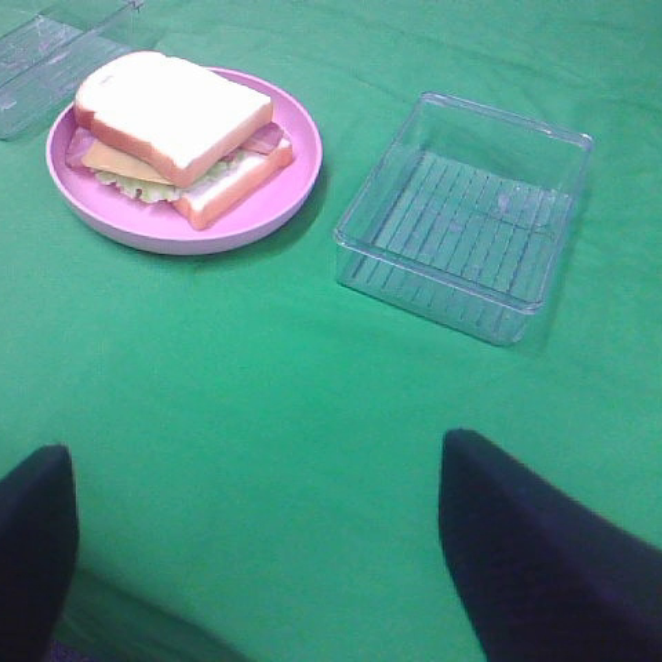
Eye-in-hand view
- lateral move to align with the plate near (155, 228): Left: 58mm.
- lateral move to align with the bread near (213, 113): Left: 17mm.
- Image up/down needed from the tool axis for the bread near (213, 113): Up.
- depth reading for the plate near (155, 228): 487mm.
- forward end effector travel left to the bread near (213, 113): 430mm.
